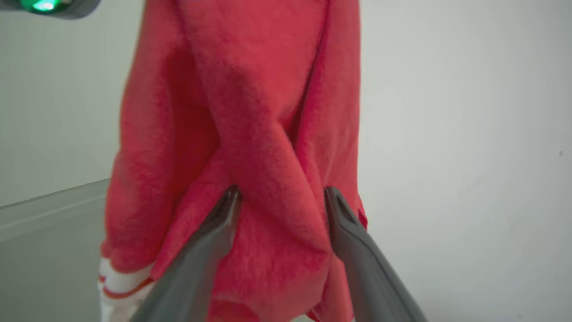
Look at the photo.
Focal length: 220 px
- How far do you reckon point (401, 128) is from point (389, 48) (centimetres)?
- Best guess: 18 cm.
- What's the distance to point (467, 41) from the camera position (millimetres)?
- Looks like 397 mm.
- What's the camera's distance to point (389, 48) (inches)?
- Somewhere near 19 in.
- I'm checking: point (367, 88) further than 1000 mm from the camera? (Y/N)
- N
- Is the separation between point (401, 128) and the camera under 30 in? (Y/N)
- Y
